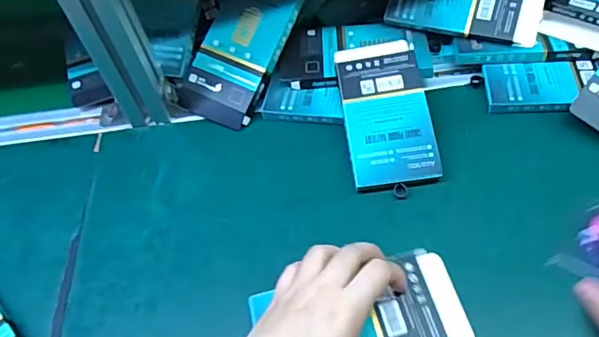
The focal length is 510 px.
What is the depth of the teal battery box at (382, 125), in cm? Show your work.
Endpoints: (370, 44), (395, 187)
Real span ≈ 13.7 cm
Span in pixels = sqrt((395 - 370)^2 + (187 - 44)^2) = 145 px
Depth = focal length * real span / span in pixels = 510 * 13.7 / 145 = 48.2 cm
